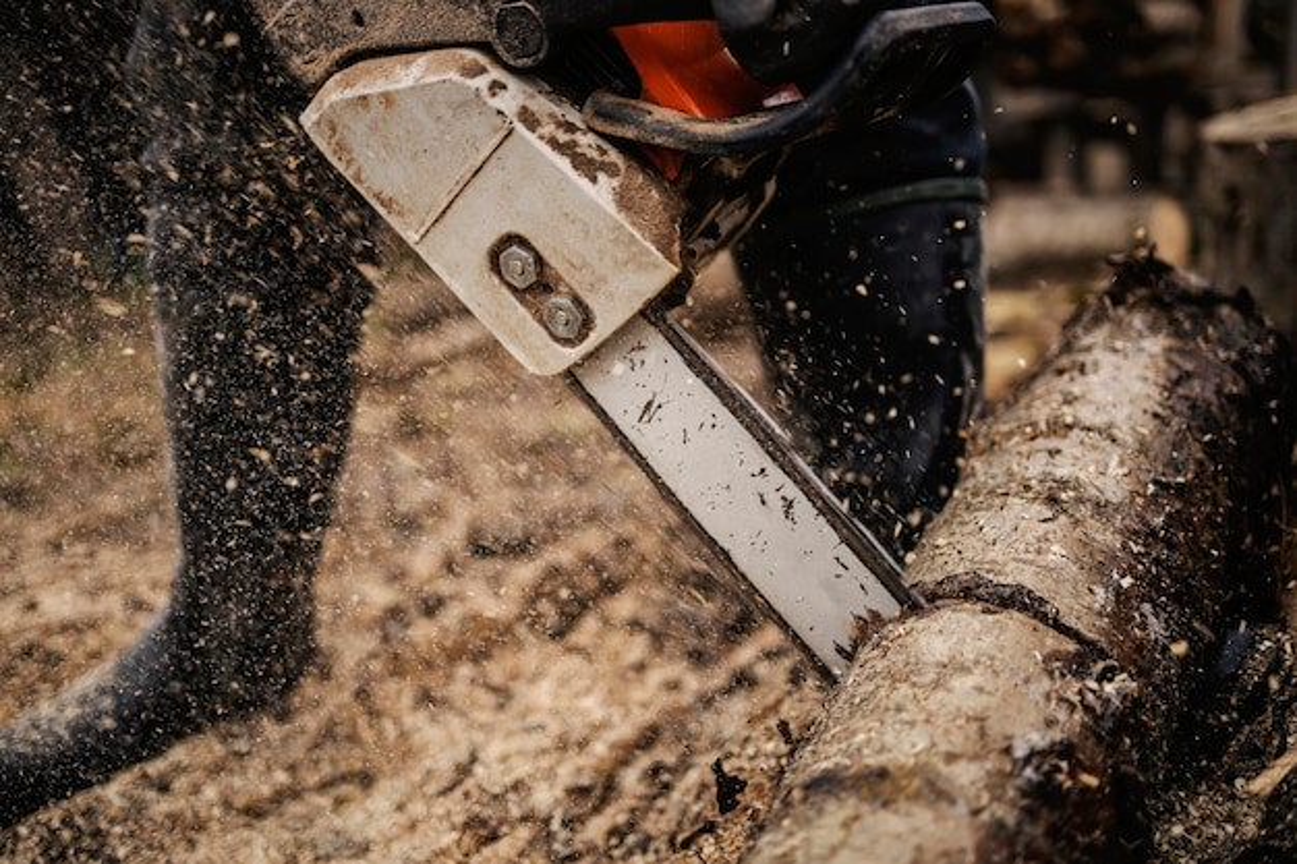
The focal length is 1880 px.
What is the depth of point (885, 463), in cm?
133.7
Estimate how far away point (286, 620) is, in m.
1.233
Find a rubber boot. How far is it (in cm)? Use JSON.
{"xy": [877, 311], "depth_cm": 132.9}
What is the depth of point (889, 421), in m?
1.345
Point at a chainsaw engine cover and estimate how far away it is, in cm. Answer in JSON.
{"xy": [506, 197], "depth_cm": 96.5}
